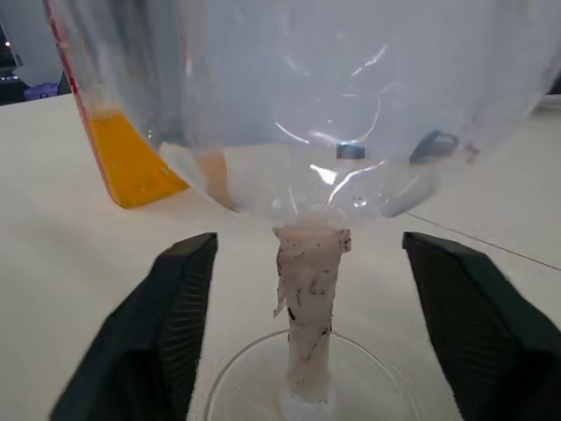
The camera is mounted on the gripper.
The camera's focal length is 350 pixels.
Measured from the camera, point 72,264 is 18.0 cm away.
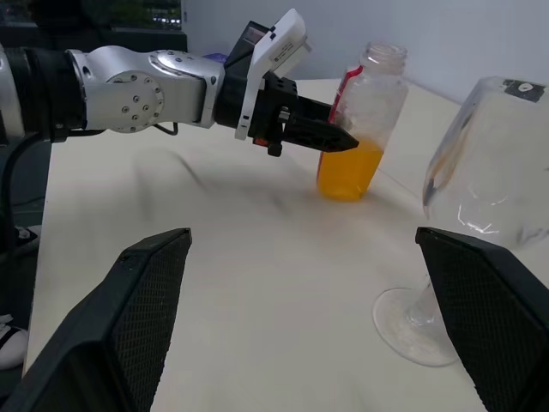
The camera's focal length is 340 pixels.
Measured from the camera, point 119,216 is 32.6 cm away.
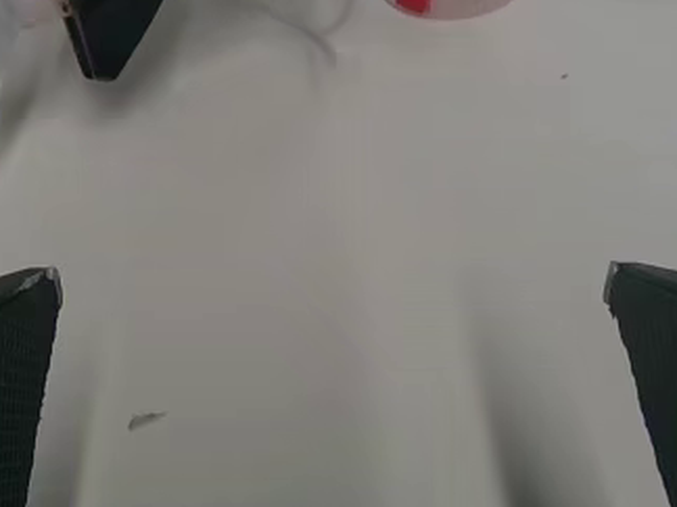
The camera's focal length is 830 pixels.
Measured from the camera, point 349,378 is 15.6 cm away.
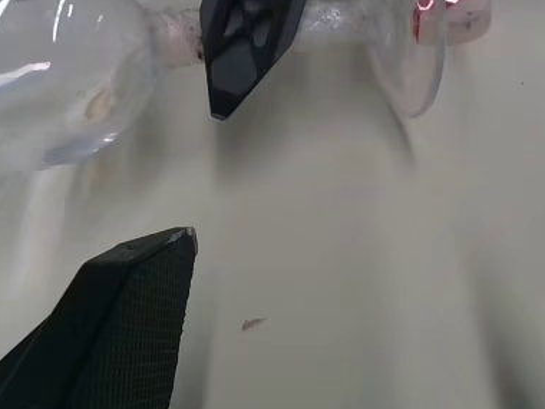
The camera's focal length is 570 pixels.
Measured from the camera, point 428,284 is 15.2 cm away.
